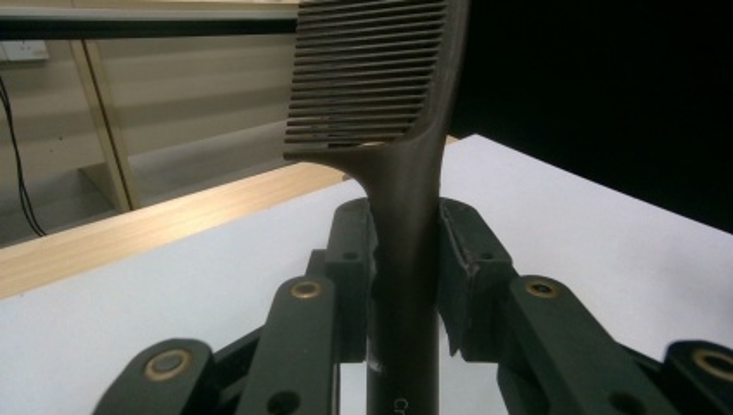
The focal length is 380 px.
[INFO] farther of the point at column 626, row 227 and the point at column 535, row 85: the point at column 535, row 85
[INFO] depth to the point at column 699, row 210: 31.0in
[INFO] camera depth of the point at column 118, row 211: 54.0in
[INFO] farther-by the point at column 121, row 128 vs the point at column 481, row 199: 30.6in
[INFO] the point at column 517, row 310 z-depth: 2.6in
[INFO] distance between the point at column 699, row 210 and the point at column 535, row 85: 18.5in
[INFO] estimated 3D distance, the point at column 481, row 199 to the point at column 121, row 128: 49.1in
